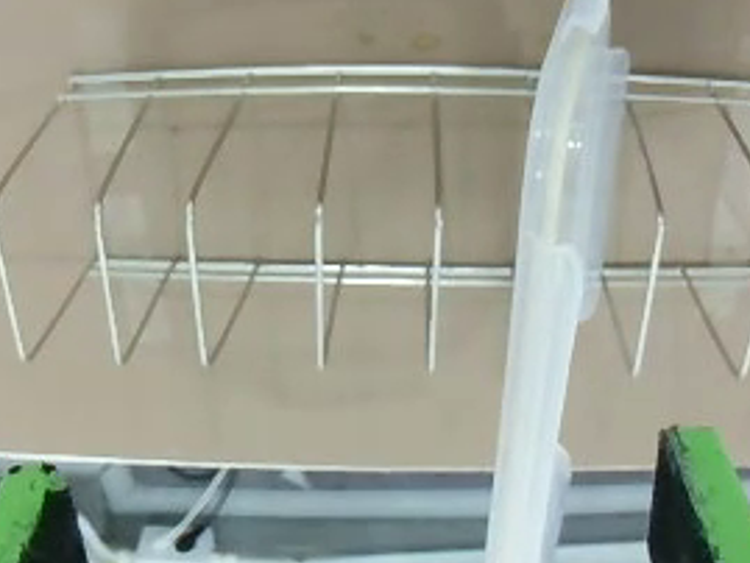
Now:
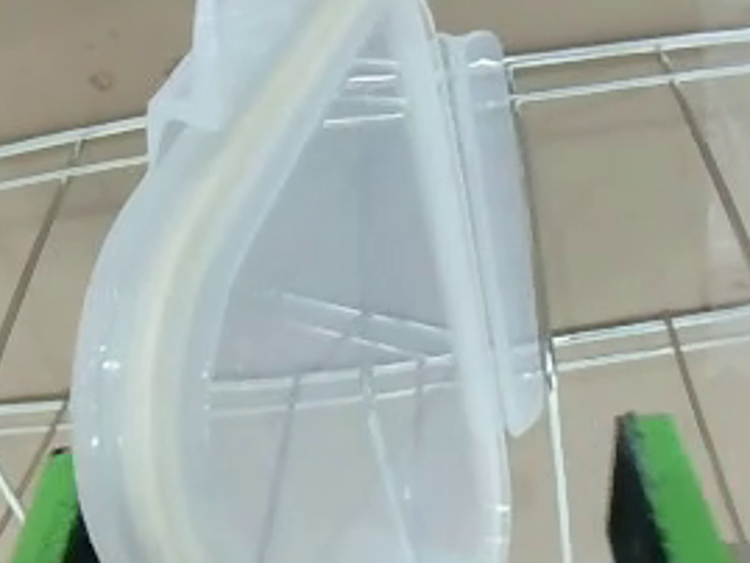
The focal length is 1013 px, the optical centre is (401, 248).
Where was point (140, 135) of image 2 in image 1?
[389, 77]
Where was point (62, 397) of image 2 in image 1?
[255, 260]
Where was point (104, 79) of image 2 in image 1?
[368, 37]
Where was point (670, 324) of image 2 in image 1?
[682, 272]
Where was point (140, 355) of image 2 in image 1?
[563, 111]
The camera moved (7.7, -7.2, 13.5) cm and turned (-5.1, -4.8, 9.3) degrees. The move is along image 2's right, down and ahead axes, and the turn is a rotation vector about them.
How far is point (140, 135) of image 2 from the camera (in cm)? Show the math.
Match in image 1: (389, 77)
Lens distortion: small
Corrected for the turn = (389, 77) rotated by (5.1, 4.8, -9.3) degrees = (439, -20)
Disparity in x = 439 - 140 = 299 px
Pixels from centre = 439 - 401 = 38 px
Depth = (focal length × move right - pixels from centre × move ahead) / disparity = (1013 × 7.7 - 38 × 13.5) / 299 = (7800.1 - 513) / 299 = 7287.1 / 299 = 24.4 cm
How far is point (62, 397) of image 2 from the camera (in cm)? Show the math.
Match in image 1: (255, 260)
Lens distortion: too large to triangulate
Depth by eye ≈ 30.1 cm
